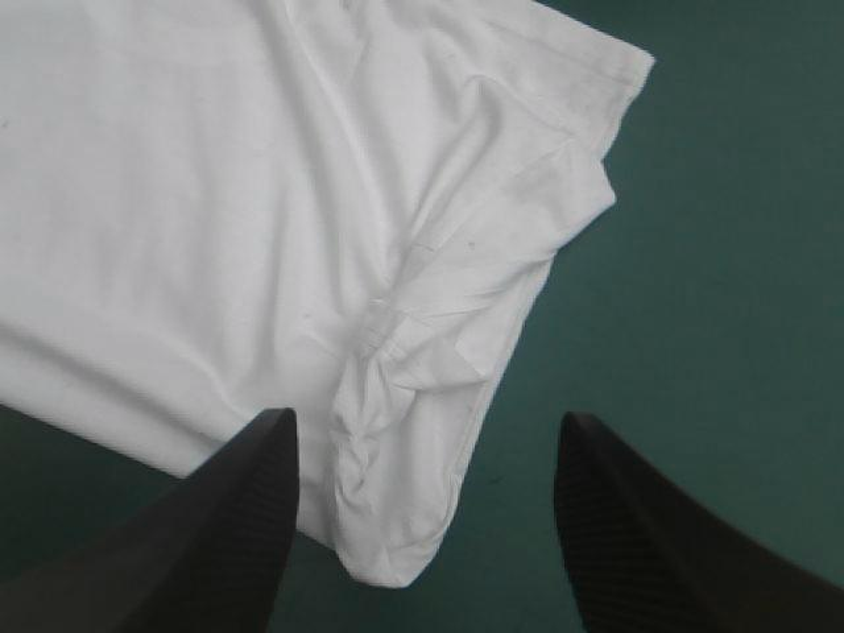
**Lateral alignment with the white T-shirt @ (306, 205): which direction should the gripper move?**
left

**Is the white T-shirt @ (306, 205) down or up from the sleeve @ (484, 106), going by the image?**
down

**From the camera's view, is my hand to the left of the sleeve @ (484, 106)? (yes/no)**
yes

